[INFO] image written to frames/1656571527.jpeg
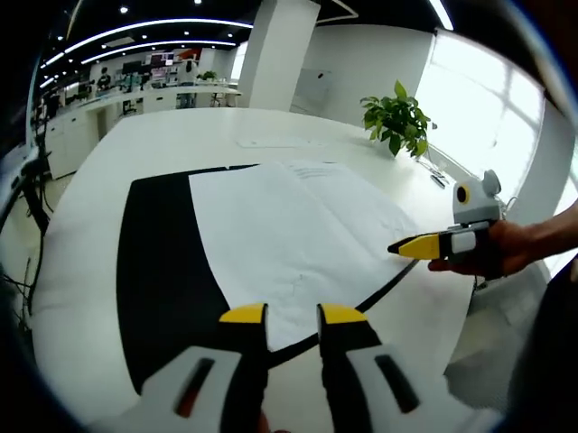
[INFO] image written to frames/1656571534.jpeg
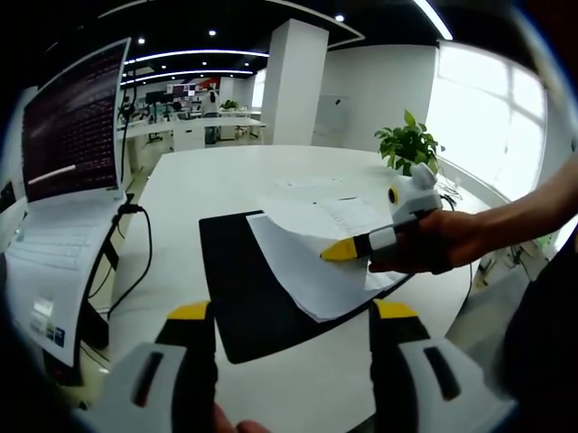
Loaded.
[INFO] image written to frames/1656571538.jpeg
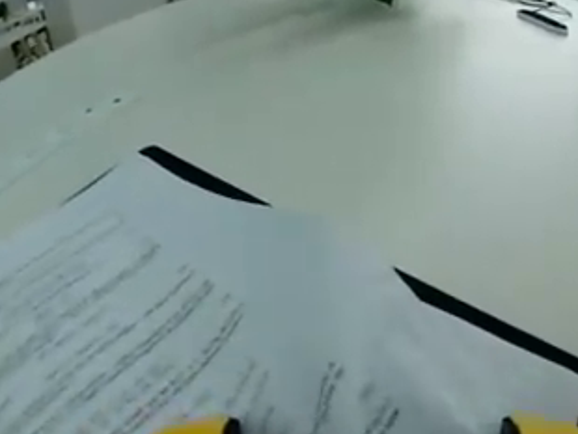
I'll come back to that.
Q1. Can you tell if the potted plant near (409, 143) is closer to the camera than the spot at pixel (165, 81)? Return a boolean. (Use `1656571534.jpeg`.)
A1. True

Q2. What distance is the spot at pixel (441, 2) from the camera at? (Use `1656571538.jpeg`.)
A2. 26.8in.

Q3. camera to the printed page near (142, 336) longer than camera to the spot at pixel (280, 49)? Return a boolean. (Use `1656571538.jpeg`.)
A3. False

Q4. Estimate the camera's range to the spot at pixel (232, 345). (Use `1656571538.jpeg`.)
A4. 5.7in.

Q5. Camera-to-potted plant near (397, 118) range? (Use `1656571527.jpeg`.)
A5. 27.5in.

